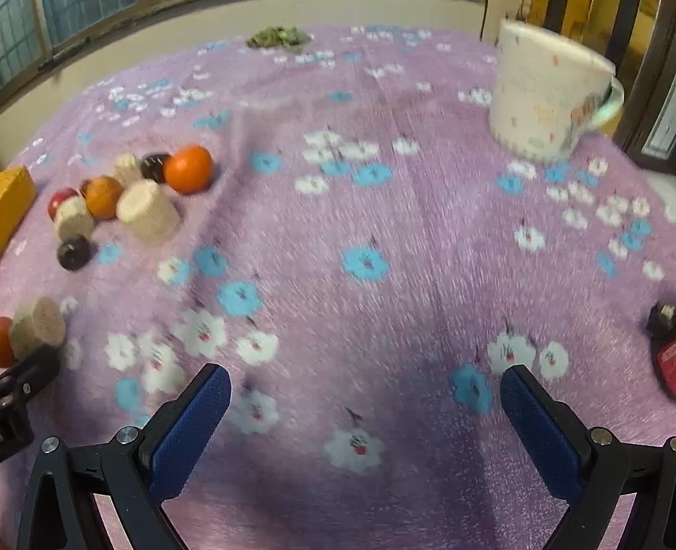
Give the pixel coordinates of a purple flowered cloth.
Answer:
(393, 238)

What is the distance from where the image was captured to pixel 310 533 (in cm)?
8.9

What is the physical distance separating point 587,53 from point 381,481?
33.8 centimetres

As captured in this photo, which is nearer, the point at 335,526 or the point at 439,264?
the point at 335,526

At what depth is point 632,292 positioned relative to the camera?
0.137 metres

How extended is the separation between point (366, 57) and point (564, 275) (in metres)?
0.381

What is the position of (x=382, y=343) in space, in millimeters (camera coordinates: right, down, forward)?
(19, 29, 135)

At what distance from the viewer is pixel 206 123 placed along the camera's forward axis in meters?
0.261

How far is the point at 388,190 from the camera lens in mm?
193

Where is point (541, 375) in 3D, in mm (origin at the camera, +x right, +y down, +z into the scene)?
(90, 45, 118)

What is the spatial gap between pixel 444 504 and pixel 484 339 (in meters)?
0.074

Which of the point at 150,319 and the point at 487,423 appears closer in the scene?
the point at 487,423

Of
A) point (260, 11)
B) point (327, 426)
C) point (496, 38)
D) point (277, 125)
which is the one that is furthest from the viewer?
point (496, 38)

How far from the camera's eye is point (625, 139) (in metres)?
0.897

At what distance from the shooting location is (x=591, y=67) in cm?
13.1

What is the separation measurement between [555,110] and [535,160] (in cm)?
4.9

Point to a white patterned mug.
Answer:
(545, 96)

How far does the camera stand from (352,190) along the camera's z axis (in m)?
0.195

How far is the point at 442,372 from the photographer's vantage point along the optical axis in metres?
0.125
